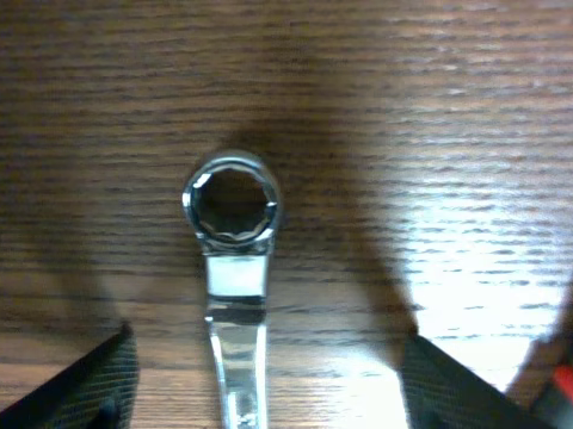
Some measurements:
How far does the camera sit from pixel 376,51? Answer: Roughly 7.2 centimetres.
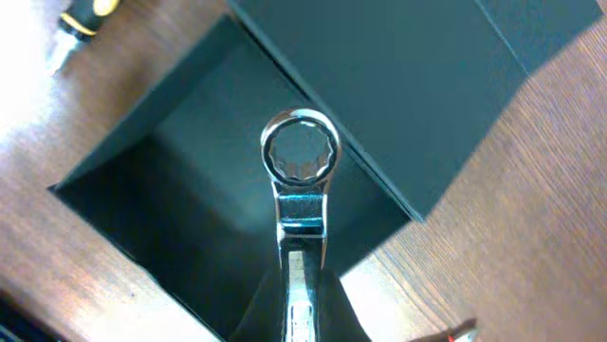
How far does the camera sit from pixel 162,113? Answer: Roughly 26.6 centimetres.
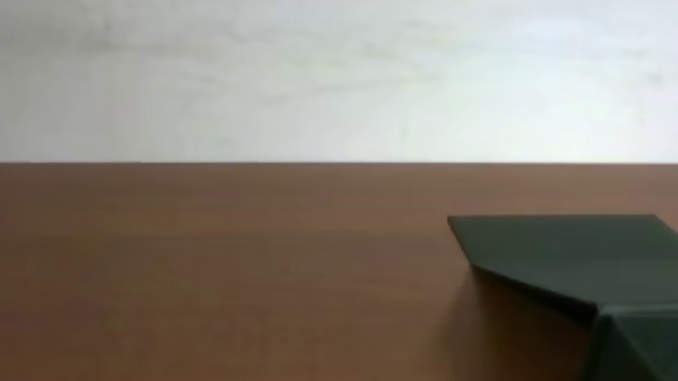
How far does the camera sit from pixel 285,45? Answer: Roughly 58.9 centimetres.
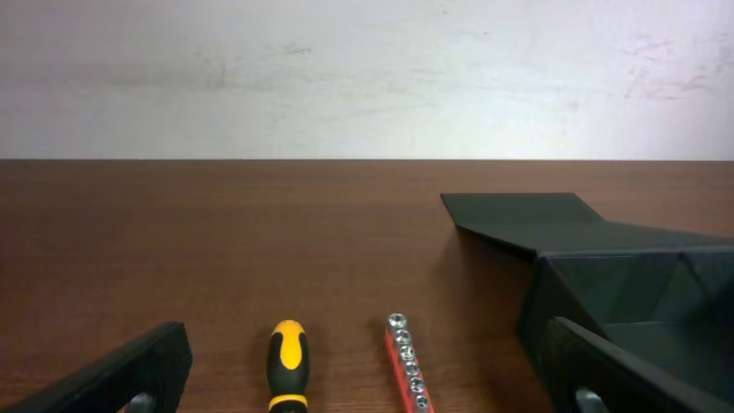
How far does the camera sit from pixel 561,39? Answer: Roughly 56.9 centimetres.
